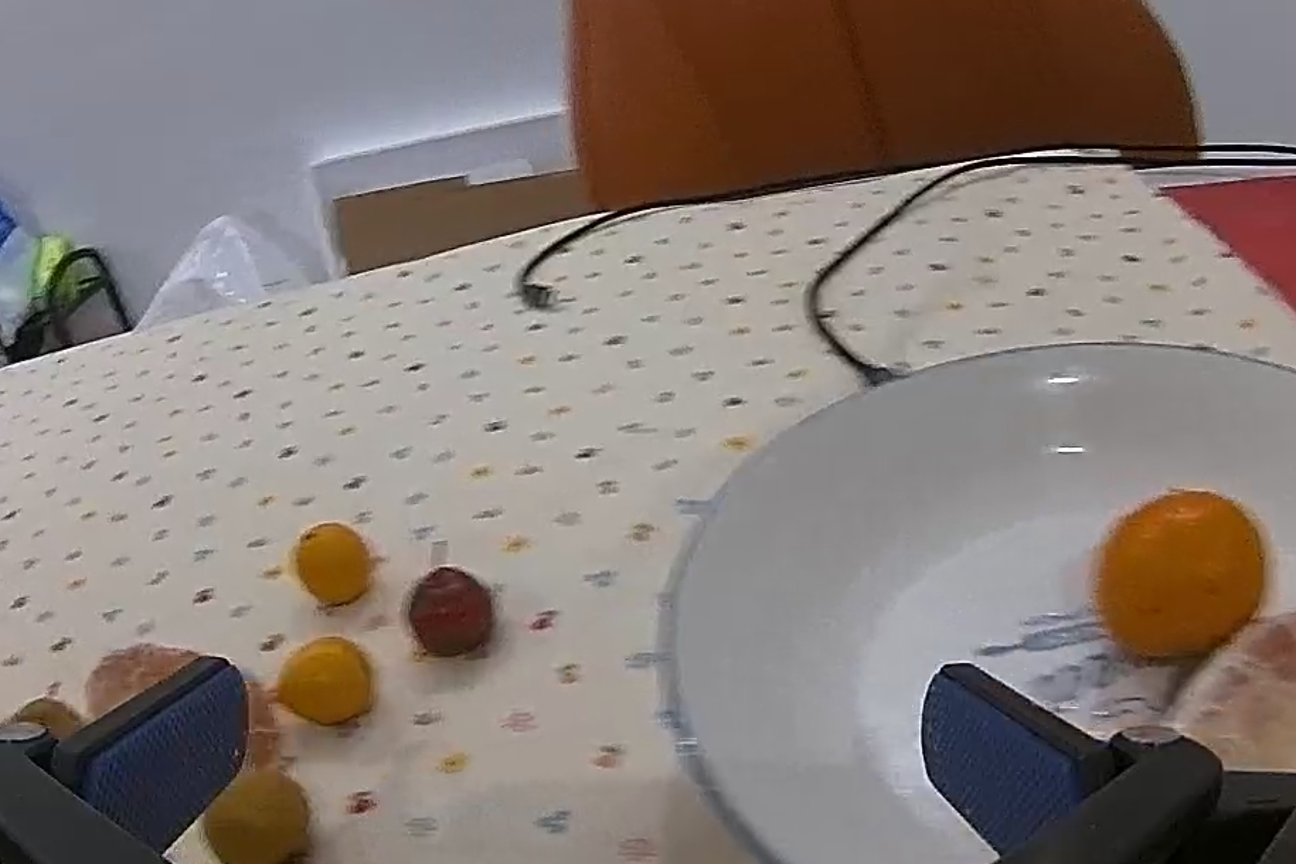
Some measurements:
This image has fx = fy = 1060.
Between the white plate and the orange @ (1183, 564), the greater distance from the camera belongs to the white plate.
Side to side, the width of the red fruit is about 2.4 cm.
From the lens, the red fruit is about 28.7 cm away.
